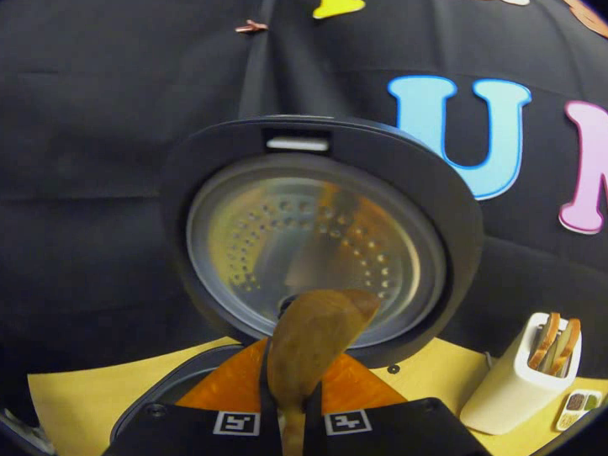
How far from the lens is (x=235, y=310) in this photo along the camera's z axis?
9.62 inches

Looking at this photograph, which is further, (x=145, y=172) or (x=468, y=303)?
(x=145, y=172)

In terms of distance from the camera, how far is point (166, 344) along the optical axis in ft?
3.351

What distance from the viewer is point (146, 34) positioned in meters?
0.568

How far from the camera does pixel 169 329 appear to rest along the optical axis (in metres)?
1.012

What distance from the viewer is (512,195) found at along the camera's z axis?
1.450 feet

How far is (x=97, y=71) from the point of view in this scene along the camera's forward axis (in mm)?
515

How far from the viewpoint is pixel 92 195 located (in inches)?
26.25

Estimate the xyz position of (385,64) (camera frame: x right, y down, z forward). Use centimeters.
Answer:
(21.3, -45.8, 53.3)

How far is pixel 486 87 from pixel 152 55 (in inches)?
39.72

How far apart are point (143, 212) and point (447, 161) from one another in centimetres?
94.6

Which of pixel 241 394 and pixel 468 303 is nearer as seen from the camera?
pixel 241 394

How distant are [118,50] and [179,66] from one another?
0.834ft

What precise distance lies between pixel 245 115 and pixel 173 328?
1.040 metres

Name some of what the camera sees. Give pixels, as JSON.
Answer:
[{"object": "white holder", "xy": [518, 389]}, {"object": "small divided dish", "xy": [577, 408]}, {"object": "raised lid", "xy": [320, 234]}, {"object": "spoon", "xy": [308, 343]}]

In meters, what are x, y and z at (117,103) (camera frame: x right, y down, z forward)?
(-0.597, -0.452, 0.624)

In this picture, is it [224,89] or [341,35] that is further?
[224,89]

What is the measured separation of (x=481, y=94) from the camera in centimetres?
43.2
